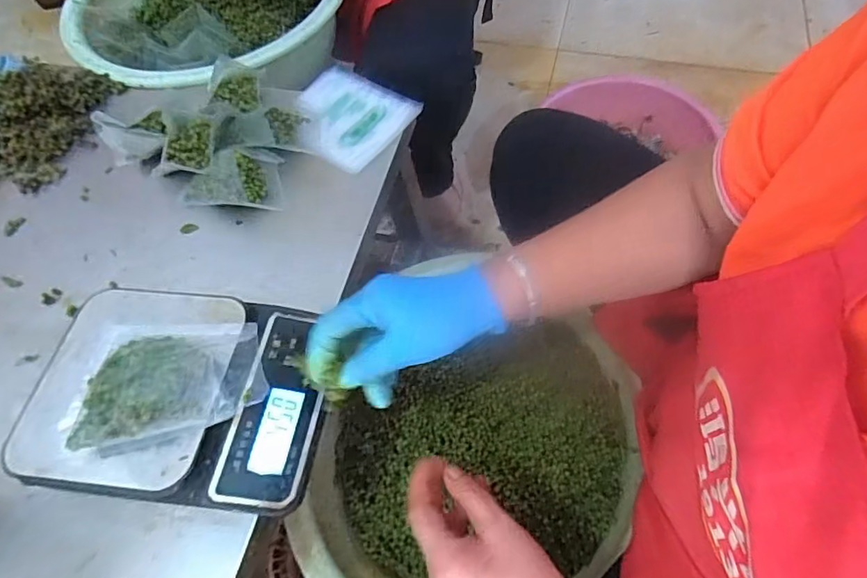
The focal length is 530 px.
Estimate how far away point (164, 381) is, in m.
0.366
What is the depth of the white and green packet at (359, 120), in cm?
60.1
